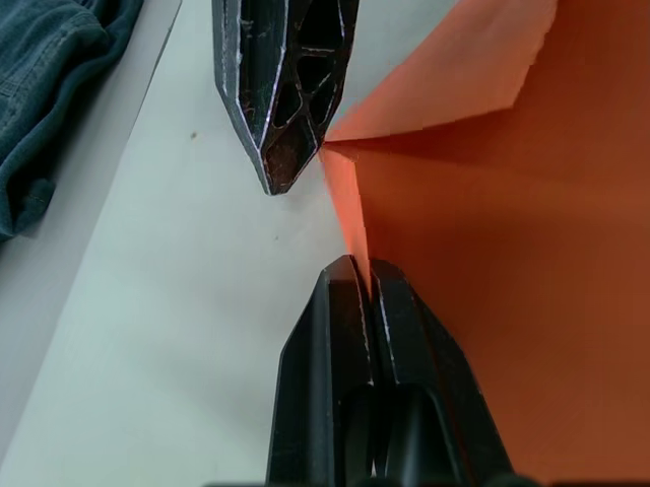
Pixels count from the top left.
Euclidean the spot at column 371, row 457–the spot at column 380, row 305 (centimetres): 2.4
spatial distance the spot at column 300, row 355 to the spot at column 384, row 282 (centimetres): 2.2
the spot at column 237, row 68 distance to camera (centimetres): 8.4
camera depth of the spot at column 371, row 457 (centimetres): 6.3
the spot at column 301, row 388 depth value (centimetres): 6.0
